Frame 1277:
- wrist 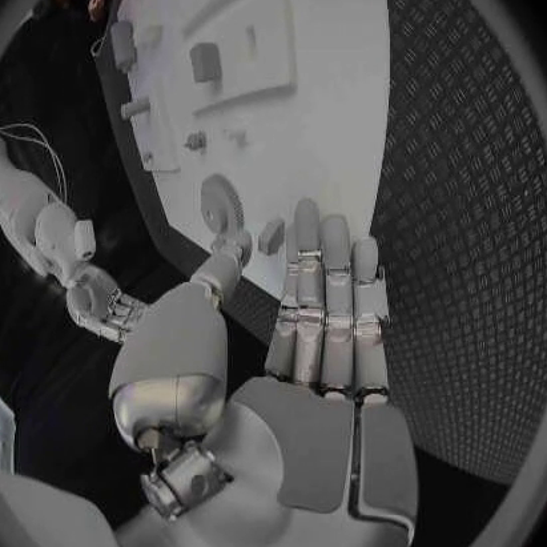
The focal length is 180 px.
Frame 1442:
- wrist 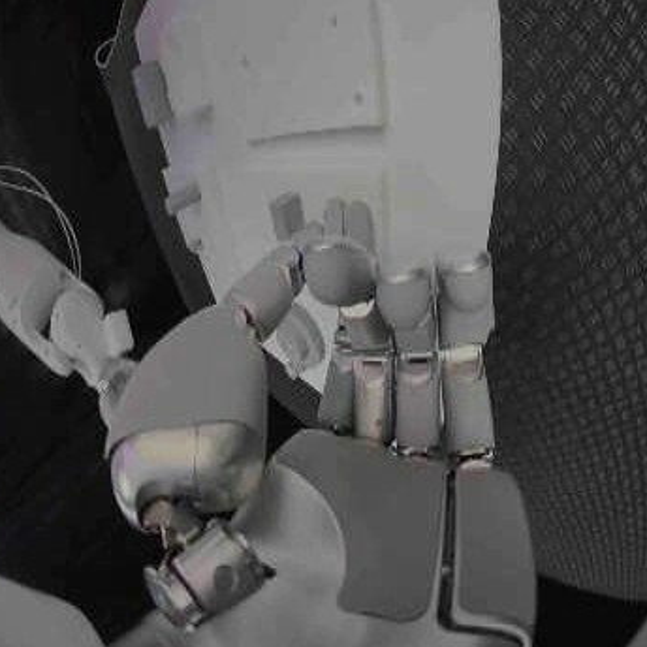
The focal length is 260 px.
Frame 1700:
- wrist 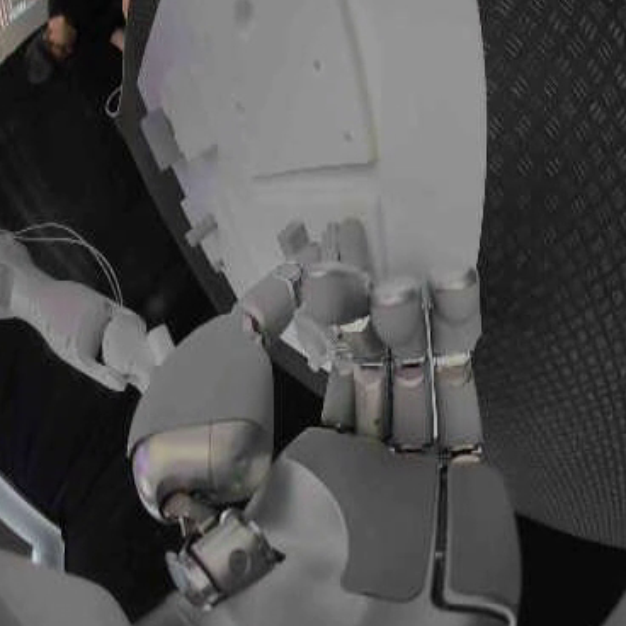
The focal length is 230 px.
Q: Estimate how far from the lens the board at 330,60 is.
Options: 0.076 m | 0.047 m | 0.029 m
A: 0.076 m
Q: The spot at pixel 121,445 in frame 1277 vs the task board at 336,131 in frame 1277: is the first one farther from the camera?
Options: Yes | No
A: Yes
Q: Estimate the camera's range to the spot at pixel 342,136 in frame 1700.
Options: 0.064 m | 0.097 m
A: 0.097 m
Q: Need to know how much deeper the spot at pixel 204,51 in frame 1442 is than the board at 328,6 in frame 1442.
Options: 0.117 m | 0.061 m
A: 0.061 m
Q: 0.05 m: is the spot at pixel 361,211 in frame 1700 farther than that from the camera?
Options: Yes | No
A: Yes
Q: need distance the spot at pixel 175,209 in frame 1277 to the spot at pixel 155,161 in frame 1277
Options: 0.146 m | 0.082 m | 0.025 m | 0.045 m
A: 0.082 m
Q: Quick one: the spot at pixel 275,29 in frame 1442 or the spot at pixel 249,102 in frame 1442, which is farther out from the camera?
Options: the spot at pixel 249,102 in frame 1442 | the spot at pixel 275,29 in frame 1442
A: the spot at pixel 249,102 in frame 1442
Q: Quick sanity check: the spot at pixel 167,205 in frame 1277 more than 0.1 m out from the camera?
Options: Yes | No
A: Yes
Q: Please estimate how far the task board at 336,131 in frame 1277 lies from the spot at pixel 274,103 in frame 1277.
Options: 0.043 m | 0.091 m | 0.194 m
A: 0.043 m
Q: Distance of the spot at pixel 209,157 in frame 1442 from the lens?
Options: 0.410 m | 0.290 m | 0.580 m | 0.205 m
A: 0.205 m
